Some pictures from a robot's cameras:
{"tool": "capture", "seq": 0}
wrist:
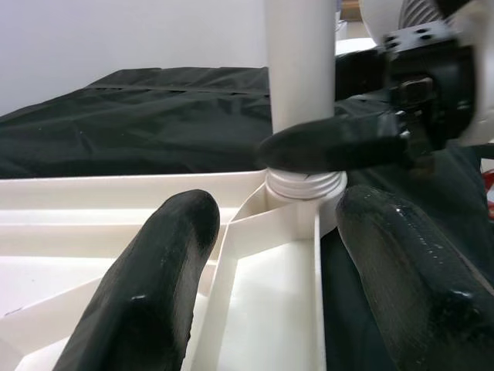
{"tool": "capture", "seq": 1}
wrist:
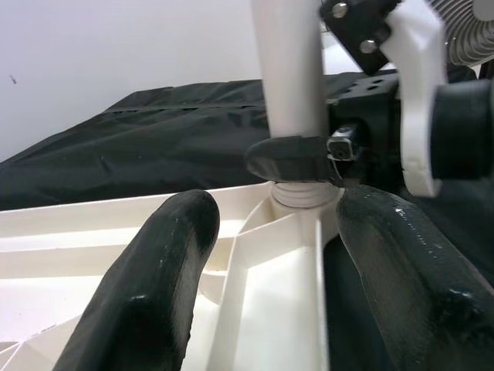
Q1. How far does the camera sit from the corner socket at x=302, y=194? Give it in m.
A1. Approximately 0.175m.

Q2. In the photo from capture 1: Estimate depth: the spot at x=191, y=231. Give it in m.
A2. 0.074m.

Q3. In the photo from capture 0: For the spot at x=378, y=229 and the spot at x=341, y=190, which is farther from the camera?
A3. the spot at x=341, y=190

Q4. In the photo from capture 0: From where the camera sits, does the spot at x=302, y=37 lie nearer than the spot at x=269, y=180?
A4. yep

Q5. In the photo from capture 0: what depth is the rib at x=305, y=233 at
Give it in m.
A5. 0.185m or so.

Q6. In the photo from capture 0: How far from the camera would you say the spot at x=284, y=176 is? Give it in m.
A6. 0.171m from the camera.

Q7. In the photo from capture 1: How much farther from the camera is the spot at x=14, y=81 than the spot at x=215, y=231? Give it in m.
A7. About 0.335m further away.

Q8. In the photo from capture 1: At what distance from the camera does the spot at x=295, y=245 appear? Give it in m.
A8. The camera is 0.191m from the spot at x=295, y=245.

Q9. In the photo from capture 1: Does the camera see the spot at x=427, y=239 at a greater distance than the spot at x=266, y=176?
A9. nope

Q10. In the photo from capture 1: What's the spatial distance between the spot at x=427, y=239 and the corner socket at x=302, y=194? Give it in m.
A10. Looks like 0.112m.

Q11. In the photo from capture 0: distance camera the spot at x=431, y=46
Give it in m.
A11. It's roughly 0.132m from the lens.

